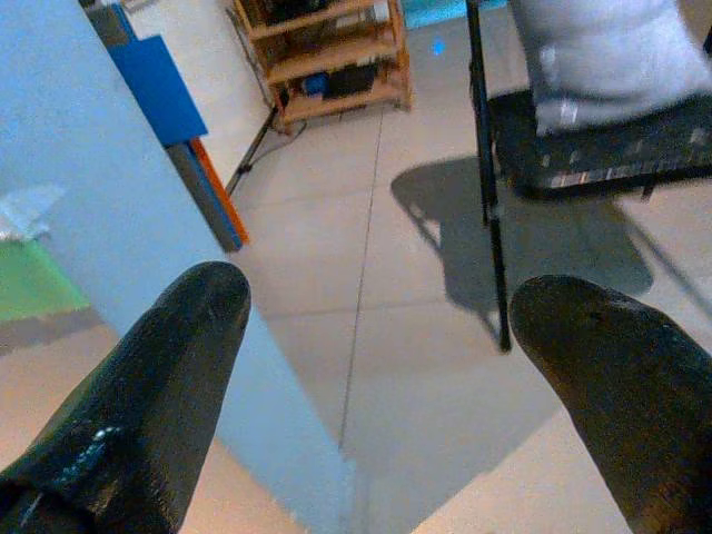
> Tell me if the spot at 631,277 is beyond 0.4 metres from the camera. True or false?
true
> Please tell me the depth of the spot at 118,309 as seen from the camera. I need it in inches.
It's 10.9 inches away.
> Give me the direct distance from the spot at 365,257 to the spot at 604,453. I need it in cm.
Looks like 106.0 centimetres.
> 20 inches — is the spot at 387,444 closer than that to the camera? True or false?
false
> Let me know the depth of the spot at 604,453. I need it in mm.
About 77 millimetres.
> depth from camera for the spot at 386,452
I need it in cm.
It's roughly 78.1 centimetres from the lens.
